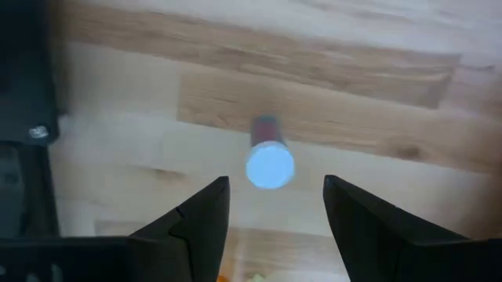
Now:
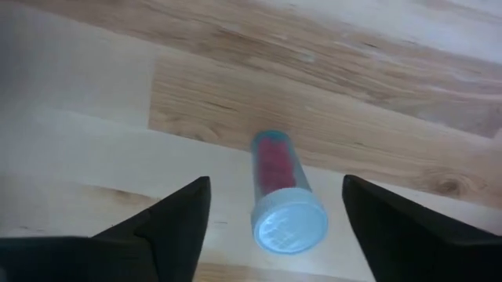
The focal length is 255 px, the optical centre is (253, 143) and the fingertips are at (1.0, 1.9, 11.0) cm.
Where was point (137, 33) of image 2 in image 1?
[166, 55]
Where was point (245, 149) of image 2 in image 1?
[245, 130]
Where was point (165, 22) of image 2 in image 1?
[185, 46]
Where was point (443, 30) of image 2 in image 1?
[379, 33]
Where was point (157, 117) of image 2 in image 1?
[183, 112]
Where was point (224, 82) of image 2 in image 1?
[228, 83]
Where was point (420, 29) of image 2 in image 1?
[362, 33]
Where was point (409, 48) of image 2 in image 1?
[357, 48]
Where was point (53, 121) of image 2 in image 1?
[114, 119]
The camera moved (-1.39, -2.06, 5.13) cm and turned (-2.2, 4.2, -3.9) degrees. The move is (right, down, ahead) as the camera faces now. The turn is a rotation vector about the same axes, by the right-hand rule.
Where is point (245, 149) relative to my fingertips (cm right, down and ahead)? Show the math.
In image 1: (245, 130)
Lens distortion: small
Without the rotation = (245, 130) rotated by (2.2, -4.2, 3.9) degrees = (227, 119)
Disparity in y = 119 - 149 = -30 px
Pixels from centre = 119 - 143 = -24 px
Depth = (focal length × move down - pixels from centre × move ahead) / disparity = (255 × (-2.06) - (-24) × 5.13) / (-30) = (-525.3 - (-123.12)) / (-30) = -402.18 / (-30) = 13.4 cm
Right of the camera = (x - centre x) × depth / focal length = (245 - 253) × 13.4 / 255 = -0.4 cm
Down from the camera = (y - centre y) × depth / focal length = (149 - 143) × 13.4 / 255 = 0.3 cm
Offset = (right, down, depth) - fingertips = (-0.4, 0.3, 13.4) - (1.0, 1.9, 11.0) = (-1.4, -1.6, 2.4) cm
Would the fingertips close on that exact spot? no
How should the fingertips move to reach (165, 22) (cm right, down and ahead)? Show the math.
In image 1: (185, 46)
Lens distortion: small
Without the rotation = (185, 46) rotated by (2.2, -4.2, 3.9) degrees = (171, 27)
Disparity in x = 171 - 165 = 6 px, too small to triangulate
Estimated depth ≈ 11.2 cm
Right of the camera = (x - centre x) × depth / focal length = (165 - 253) × 11.2 / 255 = -3.9 cm
Down from the camera = (y - centre y) × depth / focal length = (22 - 143) × 11.2 / 255 = -5.3 cm
Offset = (right, down, depth) - fingertips = (-3.9, -5.3, 11.2) - (1.0, 1.9, 11.0) = (-4.9, -7.2, 0.2) cm
Would the fingertips close on that exact spot? no
